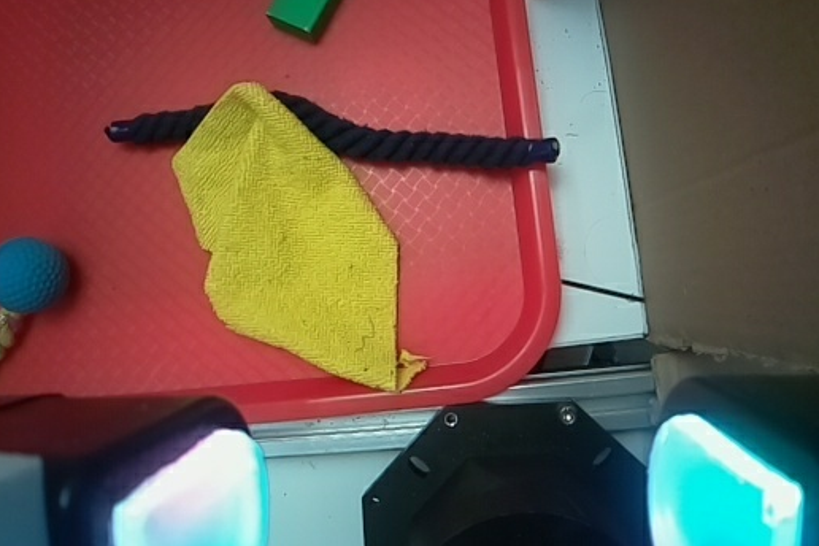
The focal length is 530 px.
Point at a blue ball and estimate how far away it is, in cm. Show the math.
Pixel: (26, 270)
Endpoints: (26, 238), (26, 311)
Apparent size = 311 − 238 = 73 px
Real size ≈ 4.2 cm
Depth = focal length × real size / apparent size = 530 × 4.2 / 73 = 30.5 cm
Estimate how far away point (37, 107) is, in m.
0.312
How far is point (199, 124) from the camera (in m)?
0.288
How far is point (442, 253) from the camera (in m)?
0.299
